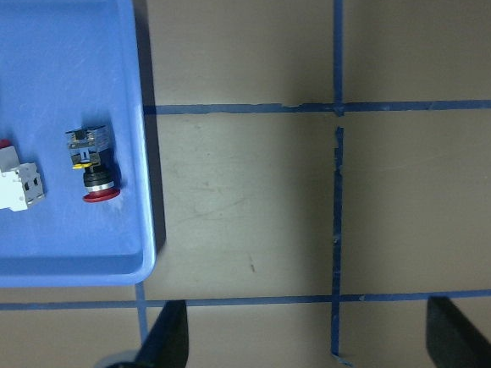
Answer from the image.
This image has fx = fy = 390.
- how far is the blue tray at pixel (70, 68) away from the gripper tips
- 376 millimeters.
